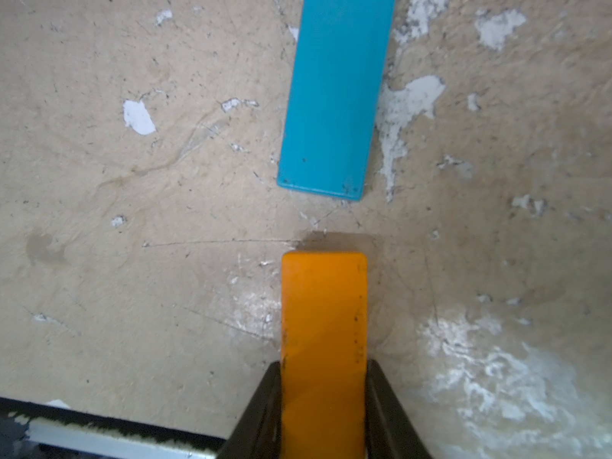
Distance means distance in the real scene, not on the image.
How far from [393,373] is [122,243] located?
0.411 ft

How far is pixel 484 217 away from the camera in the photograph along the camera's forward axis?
0.290ft

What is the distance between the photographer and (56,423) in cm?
13.1

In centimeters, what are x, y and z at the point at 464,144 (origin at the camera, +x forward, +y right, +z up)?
(8.9, 5.6, 2.8)

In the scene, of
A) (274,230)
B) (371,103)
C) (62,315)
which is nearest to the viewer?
(371,103)

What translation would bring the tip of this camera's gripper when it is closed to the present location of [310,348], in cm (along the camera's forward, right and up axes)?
(-0.9, -0.4, 1.4)

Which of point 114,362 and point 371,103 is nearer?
point 371,103

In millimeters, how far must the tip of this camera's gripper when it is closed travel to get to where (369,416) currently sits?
20

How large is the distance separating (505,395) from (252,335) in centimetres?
9.8

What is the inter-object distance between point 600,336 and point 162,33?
0.644 feet

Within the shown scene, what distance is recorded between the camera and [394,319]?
0.316ft

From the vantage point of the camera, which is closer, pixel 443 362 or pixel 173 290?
pixel 443 362

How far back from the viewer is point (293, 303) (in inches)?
3.42

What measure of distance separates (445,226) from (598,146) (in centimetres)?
5.4

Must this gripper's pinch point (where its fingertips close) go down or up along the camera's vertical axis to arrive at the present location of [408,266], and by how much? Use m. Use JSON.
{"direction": "up", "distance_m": 0.038}

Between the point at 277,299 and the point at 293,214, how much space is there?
3.3 cm

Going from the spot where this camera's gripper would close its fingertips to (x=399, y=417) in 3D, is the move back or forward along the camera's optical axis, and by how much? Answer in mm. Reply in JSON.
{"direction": "back", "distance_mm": 29}

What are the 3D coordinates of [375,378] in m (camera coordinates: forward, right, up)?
(0.082, 0.023, -0.044)

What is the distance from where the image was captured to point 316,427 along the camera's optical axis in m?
0.09

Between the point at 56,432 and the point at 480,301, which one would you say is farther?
the point at 56,432

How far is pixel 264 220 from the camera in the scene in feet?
0.34

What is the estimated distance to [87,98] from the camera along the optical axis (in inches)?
4.69

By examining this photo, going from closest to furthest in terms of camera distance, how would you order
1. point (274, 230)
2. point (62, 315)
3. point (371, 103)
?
point (371, 103) → point (274, 230) → point (62, 315)

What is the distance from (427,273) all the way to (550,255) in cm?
4.1

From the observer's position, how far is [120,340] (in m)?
0.12

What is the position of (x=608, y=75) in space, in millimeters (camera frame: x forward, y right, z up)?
(79, 100, 47)

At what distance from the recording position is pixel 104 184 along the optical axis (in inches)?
4.70
